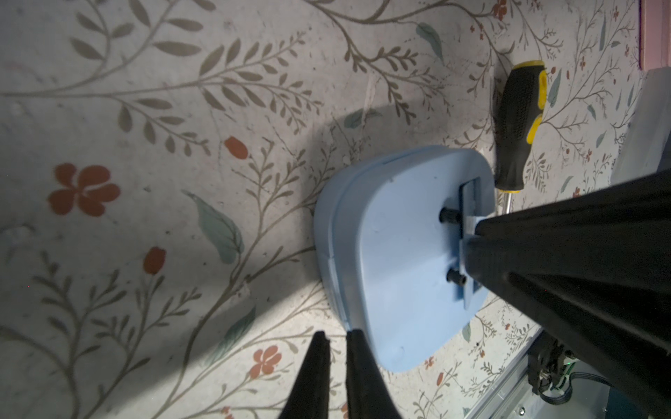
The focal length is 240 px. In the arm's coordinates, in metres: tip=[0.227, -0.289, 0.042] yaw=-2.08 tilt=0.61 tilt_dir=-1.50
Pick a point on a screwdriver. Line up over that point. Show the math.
Screwdriver: at (525, 90)
Going straight down, the gripper lands at: (306, 308)
Gap right in the image ~ 0.147 m
Gap up in the image ~ 0.113 m
Image right, in the arm's axes = (cos(yaw), sin(yaw)) = (cos(-2.08), sin(-2.08)) = (-0.487, -0.873)
Image up, in the arm's axes = (-sin(yaw), cos(yaw)) = (0.873, -0.487)
Move = gap right * image right + gap up * image up = 0.147 * (-0.487, -0.873) + 0.113 * (0.873, -0.487) = (0.027, -0.183) m
Target = tip + move = (0.227, -0.289) + (0.027, -0.183) = (0.254, -0.472) m
Length of the move = sqrt(0.027**2 + (-0.183)**2) = 0.185 m
Lined up already (within 0.02 m)? 0.185 >= 0.02, so no
